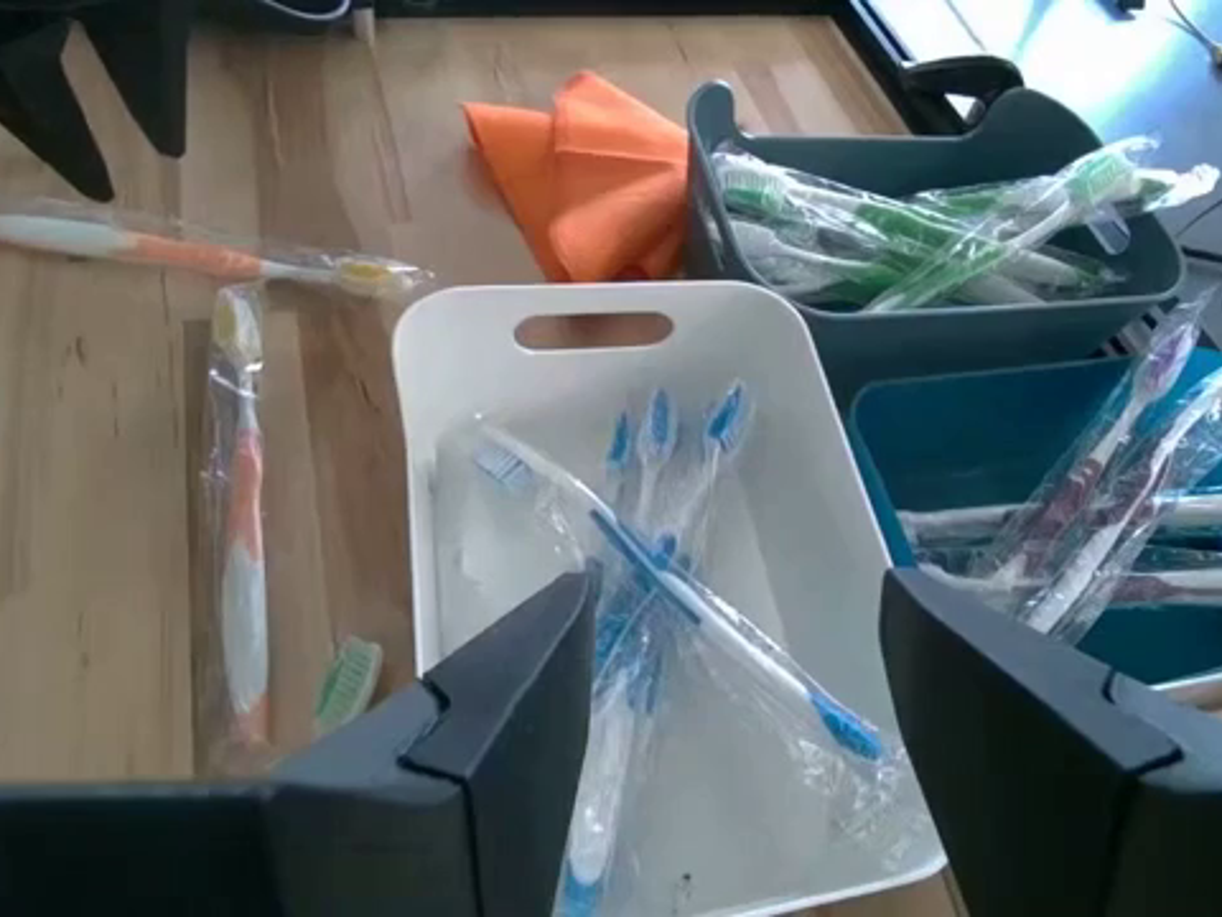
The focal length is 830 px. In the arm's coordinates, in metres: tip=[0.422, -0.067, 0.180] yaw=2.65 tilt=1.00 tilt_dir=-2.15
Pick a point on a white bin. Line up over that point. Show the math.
White bin: at (604, 324)
Spot straight below the gripper: (633, 856)
Offset right in the picture ≈ -0.021 m
Offset up in the picture ≈ 0.174 m
Picture right, in the arm's axes = (cos(yaw), sin(yaw)) = (cos(2.65), sin(2.65)) = (-0.882, 0.472)
Picture up, in the arm's axes = (-sin(yaw), cos(yaw)) = (-0.472, -0.882)
Move = offset right × picture right + offset up × picture up = -0.021 × (-0.882, 0.472) + 0.174 × (-0.472, -0.882) = (-0.064, -0.163) m
Target = tip + move = (0.422, -0.067) + (-0.064, -0.163) = (0.358, -0.230) m
Length of the move = √((-0.064)² + (-0.163)²) = 0.175 m
Already lined up (within 0.02 m)? 0.175 ≥ 0.02, so no
